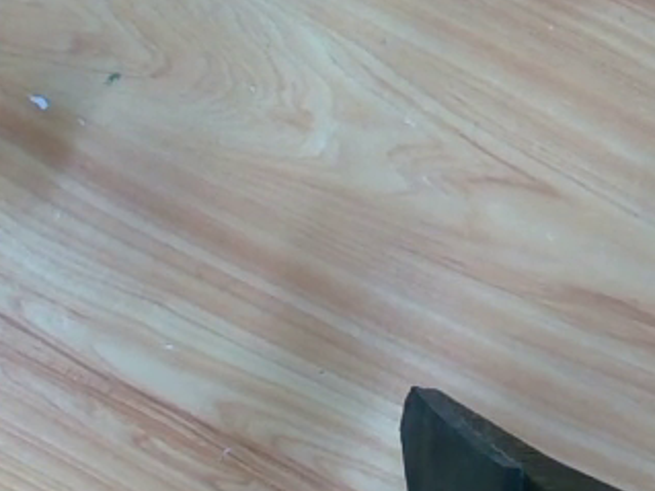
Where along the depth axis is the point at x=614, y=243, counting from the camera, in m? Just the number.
0.297
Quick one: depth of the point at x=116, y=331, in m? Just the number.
0.284
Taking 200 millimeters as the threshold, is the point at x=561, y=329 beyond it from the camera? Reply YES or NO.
YES
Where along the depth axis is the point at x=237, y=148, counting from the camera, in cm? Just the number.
28.9
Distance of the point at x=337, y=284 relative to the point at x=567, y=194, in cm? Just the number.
7.8
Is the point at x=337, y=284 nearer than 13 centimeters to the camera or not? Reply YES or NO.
NO
